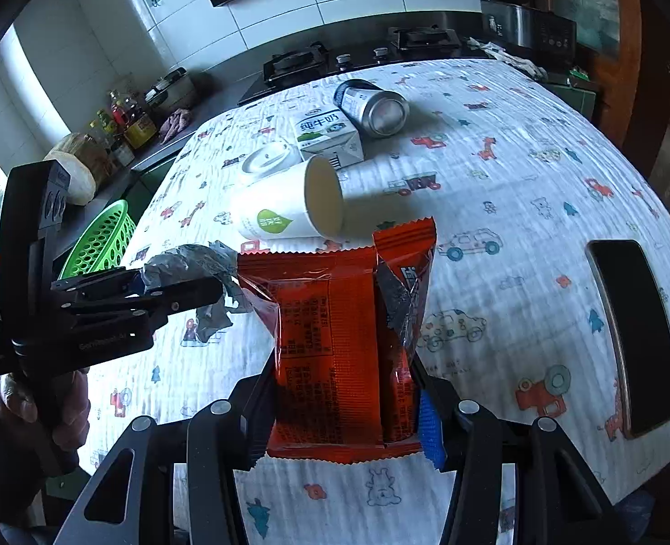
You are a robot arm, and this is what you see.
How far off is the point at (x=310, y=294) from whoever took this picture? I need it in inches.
3.9
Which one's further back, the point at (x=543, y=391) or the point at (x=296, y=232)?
point at (x=296, y=232)
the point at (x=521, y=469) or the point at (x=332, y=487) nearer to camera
point at (x=521, y=469)
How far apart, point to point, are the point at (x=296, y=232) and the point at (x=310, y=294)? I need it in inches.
4.9
